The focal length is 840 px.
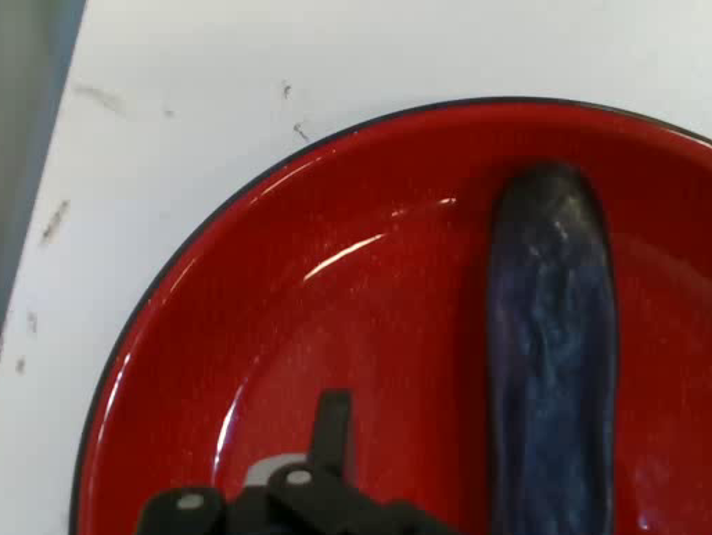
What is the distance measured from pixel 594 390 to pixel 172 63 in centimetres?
21.3

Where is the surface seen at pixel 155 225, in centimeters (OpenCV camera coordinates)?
(-7.4, -1.6, 31.5)

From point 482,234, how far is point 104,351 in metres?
0.139

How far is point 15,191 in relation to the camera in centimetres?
38.8

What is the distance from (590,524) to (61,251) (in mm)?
210

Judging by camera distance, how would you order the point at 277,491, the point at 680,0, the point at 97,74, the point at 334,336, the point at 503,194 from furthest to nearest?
the point at 97,74 → the point at 680,0 → the point at 334,336 → the point at 503,194 → the point at 277,491

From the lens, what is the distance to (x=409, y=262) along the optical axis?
0.291m

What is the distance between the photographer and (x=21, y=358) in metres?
0.303

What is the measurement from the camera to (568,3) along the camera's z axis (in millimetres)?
323

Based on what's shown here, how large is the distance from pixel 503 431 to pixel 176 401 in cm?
10.6

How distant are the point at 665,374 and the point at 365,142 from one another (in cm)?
12.2

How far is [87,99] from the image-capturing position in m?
0.340

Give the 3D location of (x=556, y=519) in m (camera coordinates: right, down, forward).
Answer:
(0.052, 0.066, 0.219)

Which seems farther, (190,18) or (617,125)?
(190,18)

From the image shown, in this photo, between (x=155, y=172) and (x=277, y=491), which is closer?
(x=277, y=491)

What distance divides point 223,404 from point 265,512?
0.516ft

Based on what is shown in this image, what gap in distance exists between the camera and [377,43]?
1.081 feet

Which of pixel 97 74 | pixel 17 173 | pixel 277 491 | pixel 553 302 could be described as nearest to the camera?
pixel 277 491

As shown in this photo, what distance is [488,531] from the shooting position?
0.254 m

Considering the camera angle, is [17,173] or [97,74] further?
[17,173]

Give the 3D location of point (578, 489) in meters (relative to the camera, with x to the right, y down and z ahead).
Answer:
(0.059, 0.059, 0.221)

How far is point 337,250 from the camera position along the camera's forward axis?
0.960ft

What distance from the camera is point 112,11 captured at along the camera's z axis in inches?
13.97
